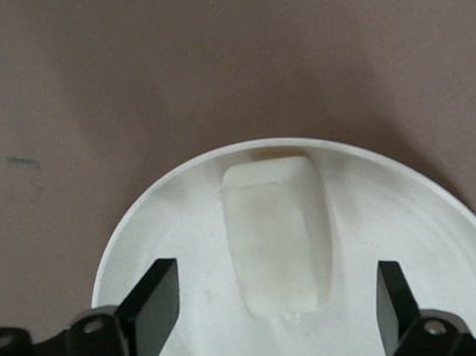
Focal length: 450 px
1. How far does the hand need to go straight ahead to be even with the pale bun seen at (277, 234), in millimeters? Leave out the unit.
10
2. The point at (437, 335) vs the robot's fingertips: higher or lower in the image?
Lower
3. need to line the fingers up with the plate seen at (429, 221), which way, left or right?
right
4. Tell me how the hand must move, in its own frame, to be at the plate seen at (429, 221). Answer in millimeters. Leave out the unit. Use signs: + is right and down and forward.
(62, -21, 25)
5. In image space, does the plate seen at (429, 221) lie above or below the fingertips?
Above
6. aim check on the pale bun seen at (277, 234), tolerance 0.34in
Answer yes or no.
No
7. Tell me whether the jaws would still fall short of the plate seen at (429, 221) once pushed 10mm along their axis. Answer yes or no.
Yes
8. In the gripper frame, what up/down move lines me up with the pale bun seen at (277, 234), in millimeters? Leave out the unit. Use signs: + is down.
-20
